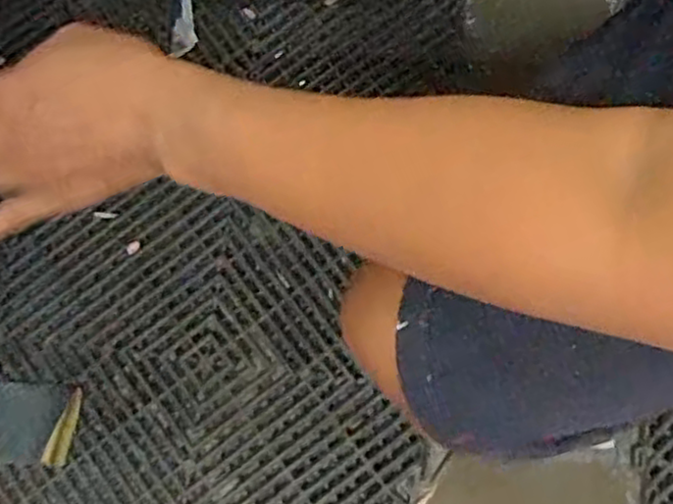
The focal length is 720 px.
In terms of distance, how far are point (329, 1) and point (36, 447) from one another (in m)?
0.502

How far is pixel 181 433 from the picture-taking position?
65.1 cm

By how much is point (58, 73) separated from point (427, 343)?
240 mm

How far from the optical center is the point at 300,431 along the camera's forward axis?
64.8 cm

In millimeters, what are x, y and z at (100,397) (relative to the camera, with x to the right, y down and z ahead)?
(-213, 132, 654)

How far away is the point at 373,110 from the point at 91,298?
436mm

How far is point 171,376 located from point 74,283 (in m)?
0.126

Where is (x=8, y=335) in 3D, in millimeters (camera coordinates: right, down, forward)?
(-302, 77, 666)

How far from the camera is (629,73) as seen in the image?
1.268 ft

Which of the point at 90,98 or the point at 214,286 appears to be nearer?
the point at 90,98

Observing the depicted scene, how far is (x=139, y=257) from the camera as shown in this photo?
0.674 m

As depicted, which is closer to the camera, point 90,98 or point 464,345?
point 464,345

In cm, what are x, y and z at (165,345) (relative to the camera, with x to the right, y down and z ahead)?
(-15.7, 8.6, 66.3)

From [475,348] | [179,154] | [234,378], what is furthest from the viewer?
[234,378]

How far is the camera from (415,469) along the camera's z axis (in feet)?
2.085

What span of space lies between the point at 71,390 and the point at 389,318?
0.418 metres

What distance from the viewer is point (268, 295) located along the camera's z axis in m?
0.671

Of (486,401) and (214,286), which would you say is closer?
(486,401)

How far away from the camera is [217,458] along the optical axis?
64.6cm

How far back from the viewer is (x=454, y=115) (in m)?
0.305

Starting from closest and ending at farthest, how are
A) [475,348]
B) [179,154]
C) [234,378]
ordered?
[475,348] → [179,154] → [234,378]

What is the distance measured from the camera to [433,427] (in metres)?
0.347

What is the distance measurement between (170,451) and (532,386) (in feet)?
1.359
